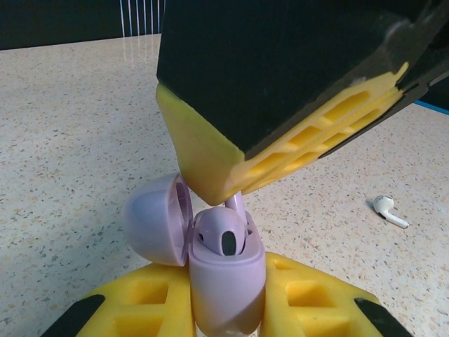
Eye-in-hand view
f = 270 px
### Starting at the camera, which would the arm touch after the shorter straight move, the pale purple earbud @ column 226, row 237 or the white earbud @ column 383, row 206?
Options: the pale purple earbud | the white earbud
the pale purple earbud

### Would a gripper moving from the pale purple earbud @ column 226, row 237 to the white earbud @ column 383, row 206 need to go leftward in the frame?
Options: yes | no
no

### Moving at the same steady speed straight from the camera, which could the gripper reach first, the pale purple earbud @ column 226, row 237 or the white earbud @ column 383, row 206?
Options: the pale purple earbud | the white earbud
the pale purple earbud

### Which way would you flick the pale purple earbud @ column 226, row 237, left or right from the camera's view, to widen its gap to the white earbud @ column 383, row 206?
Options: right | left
left

